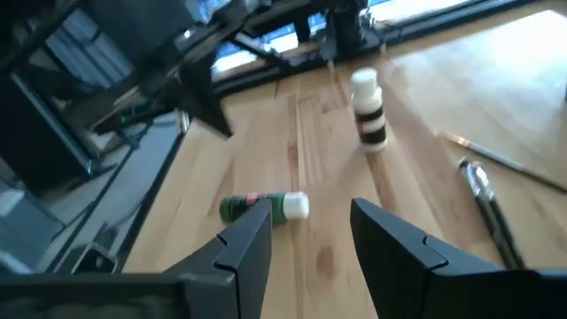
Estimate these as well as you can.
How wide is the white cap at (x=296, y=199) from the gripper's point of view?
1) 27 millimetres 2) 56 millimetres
1

